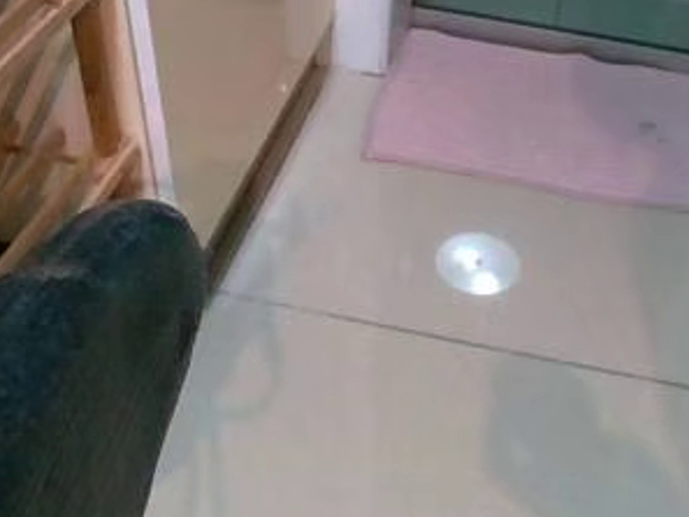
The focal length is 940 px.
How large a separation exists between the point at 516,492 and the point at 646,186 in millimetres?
472

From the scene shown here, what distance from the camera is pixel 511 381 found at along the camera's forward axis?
0.97m

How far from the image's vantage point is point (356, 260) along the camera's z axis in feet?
3.57

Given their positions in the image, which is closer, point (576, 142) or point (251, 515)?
point (251, 515)

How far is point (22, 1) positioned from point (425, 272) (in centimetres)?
54.7

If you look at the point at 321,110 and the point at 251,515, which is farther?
the point at 321,110

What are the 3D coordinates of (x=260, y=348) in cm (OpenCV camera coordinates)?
(-8.6, 9.5, 100.8)

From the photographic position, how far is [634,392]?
37.65 inches

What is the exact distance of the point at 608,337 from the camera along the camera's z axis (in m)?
1.00

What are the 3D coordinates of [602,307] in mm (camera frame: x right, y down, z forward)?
(292, 56, 1034)

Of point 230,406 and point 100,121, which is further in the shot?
point 230,406

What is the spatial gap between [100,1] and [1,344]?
724 millimetres

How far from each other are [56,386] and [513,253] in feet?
3.43

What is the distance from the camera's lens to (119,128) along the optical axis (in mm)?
828

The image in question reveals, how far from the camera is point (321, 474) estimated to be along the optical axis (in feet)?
2.98

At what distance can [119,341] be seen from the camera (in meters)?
0.08

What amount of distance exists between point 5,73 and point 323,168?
0.59 metres

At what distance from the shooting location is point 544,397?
3.136 ft

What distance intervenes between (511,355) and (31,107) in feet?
1.76

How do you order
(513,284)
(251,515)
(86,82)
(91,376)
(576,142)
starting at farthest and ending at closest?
(576,142)
(513,284)
(251,515)
(86,82)
(91,376)

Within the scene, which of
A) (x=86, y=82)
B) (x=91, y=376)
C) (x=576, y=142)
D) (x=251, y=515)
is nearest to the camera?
(x=91, y=376)

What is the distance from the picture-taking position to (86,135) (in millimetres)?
825

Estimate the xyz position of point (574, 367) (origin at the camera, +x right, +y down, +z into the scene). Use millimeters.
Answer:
(245, 116, 980)
